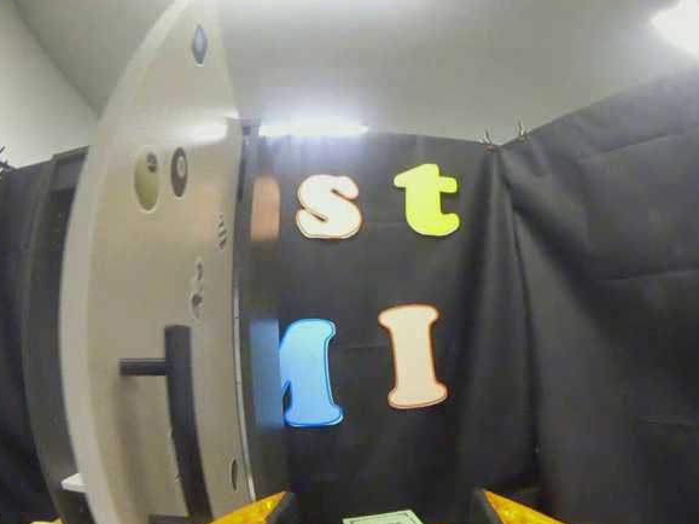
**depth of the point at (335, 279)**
1032 mm

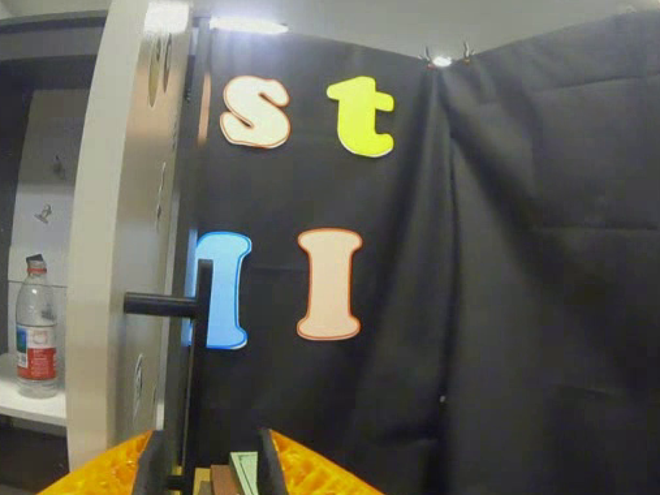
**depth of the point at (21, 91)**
560 mm

